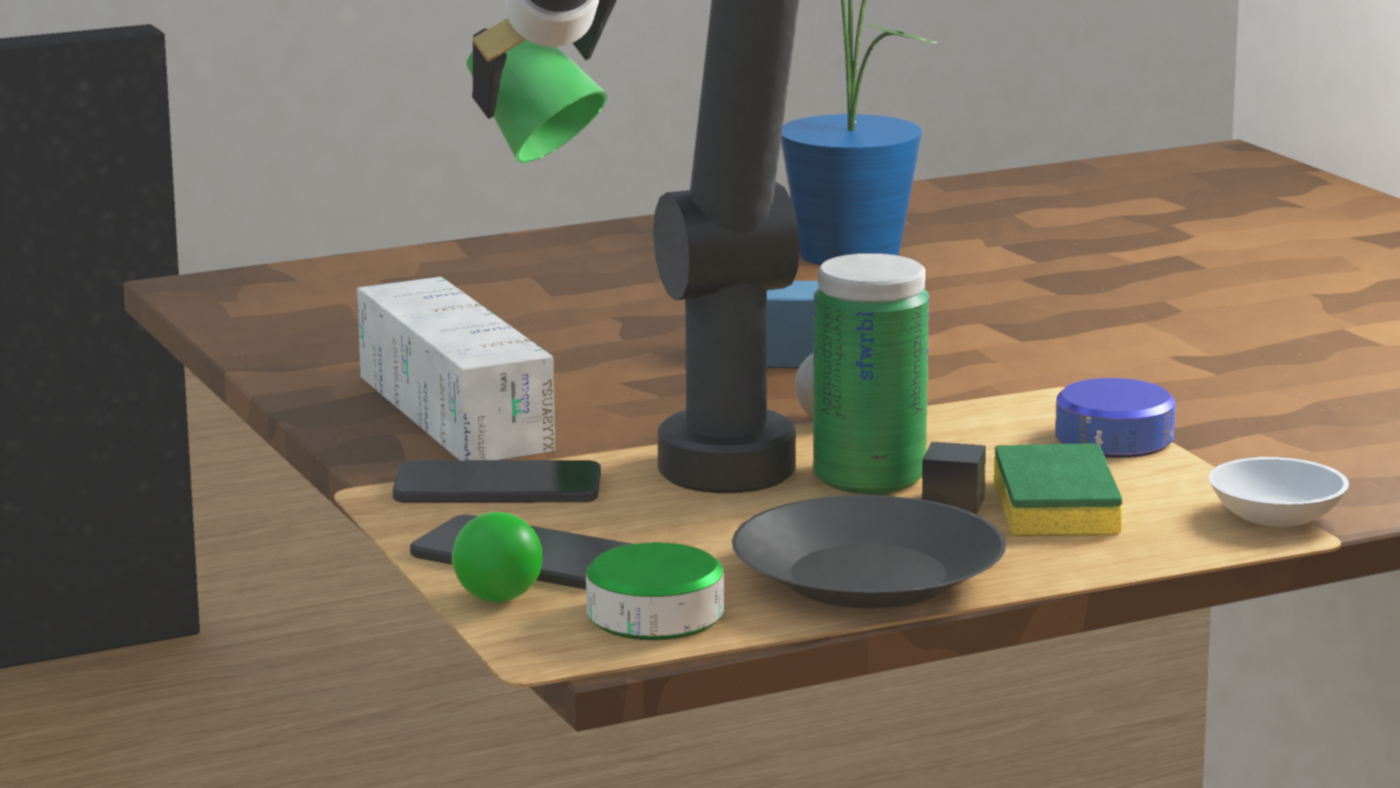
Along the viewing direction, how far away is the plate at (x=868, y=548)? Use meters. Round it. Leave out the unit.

2.1

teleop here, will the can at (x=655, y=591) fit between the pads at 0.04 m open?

no

